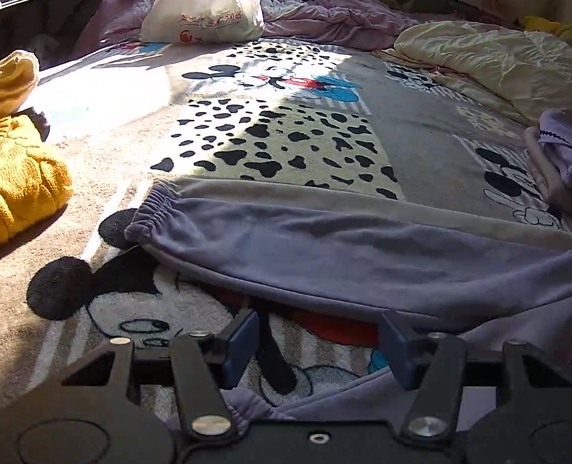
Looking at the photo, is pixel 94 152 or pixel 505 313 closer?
pixel 505 313

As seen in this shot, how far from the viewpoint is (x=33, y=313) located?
0.22m

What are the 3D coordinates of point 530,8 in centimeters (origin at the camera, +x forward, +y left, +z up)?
(131.5, -124.3, 118.9)

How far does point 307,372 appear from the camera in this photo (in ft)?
0.74

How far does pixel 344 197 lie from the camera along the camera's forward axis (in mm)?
371

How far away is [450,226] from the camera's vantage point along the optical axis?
0.36 meters

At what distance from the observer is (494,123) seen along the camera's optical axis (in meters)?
0.72

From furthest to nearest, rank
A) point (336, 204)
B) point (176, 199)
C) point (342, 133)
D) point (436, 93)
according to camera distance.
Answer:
point (436, 93), point (342, 133), point (336, 204), point (176, 199)

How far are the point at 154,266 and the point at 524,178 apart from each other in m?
0.57

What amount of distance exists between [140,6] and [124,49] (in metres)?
0.31

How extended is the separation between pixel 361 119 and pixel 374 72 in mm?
423

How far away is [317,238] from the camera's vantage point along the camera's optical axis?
0.33 m

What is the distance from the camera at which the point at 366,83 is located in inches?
31.33

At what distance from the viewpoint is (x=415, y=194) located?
1.376 feet

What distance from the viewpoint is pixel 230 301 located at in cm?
26.2

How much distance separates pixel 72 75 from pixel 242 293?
0.72m

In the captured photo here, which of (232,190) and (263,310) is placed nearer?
(263,310)

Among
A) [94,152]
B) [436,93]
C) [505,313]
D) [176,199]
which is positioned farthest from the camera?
[436,93]

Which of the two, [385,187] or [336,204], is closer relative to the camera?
[336,204]

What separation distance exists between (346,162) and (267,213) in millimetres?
159

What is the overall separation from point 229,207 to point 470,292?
227mm

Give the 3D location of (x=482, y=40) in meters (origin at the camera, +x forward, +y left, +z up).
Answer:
(0.878, -0.580, 0.588)

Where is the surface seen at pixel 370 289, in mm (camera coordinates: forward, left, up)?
(282, -67, -45)
